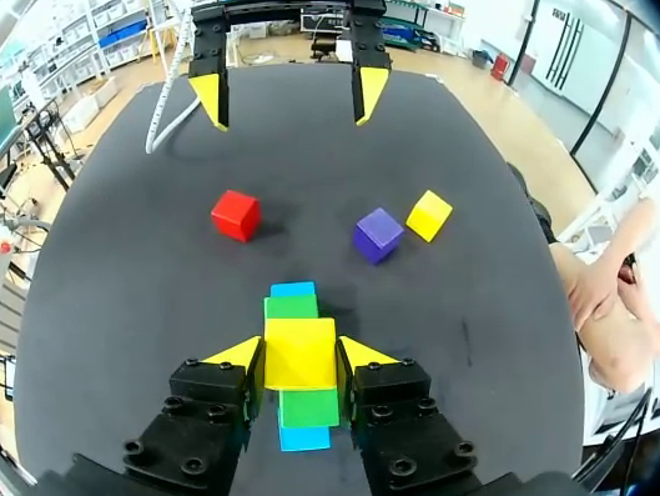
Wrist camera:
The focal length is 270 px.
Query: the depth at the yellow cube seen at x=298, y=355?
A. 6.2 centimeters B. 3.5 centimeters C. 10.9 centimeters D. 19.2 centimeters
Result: C
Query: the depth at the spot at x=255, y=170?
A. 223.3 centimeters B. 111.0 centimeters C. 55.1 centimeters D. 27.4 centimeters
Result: D
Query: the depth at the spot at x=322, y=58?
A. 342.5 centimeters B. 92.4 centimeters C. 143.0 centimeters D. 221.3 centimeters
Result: D
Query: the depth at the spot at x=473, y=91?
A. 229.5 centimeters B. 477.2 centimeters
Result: A
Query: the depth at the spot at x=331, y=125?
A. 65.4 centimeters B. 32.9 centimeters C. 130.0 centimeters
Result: B
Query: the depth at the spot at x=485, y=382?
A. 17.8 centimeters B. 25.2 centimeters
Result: A
